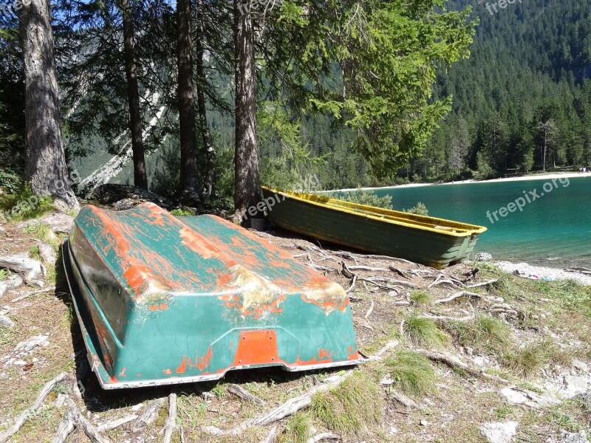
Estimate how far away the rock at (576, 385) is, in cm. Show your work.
Endpoints: (562, 388), (589, 388)
Actual size ~ 28.3 cm
Size in pixels = 589 - 562 = 27 px
Focal length ~ 450 px
Distance from the camera = focal length * actual size / size in pixels = 450 * 28.3 / 27 = 471.7 cm
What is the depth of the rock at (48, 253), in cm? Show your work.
Endpoints: (43, 242), (50, 264)
Actual size ~ 30.3 cm
Size in pixels = sqrt((50 - 43)**2 + (264 - 242)**2) = 23 px
Distance from the camera = focal length * actual size / size in pixels = 450 * 30.3 / 23 = 592.8 cm
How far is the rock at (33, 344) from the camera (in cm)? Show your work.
Endpoints: (14, 349), (48, 338)
Actual size ~ 31.6 cm
Size in pixels = sqrt((48 - 14)**2 + (349 - 338)**2) = 36 px
Distance from the camera = focal length * actual size / size in pixels = 450 * 31.6 / 36 = 395.0 cm
